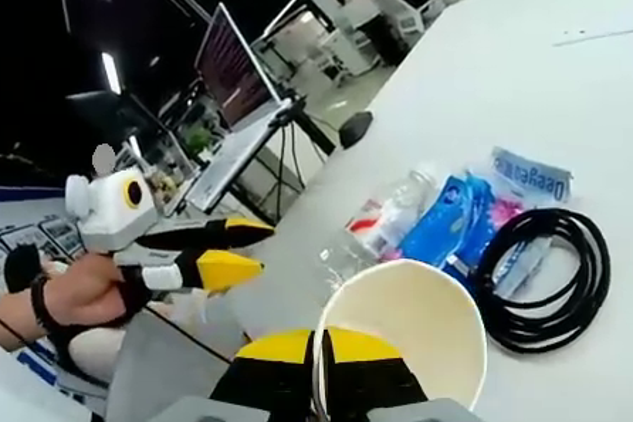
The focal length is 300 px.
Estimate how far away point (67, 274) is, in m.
0.20
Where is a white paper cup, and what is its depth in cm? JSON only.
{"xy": [408, 304], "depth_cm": 11.9}
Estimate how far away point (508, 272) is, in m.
0.18
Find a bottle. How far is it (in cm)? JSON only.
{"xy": [371, 237], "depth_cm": 27.7}
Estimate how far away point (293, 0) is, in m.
4.66
